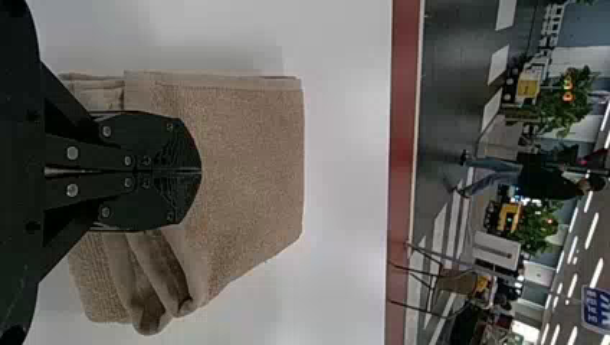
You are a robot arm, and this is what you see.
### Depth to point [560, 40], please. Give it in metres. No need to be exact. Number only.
10.6

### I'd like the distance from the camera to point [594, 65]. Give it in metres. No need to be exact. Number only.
10.3

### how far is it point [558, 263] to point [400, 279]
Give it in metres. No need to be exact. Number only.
8.7

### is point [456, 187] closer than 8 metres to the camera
yes

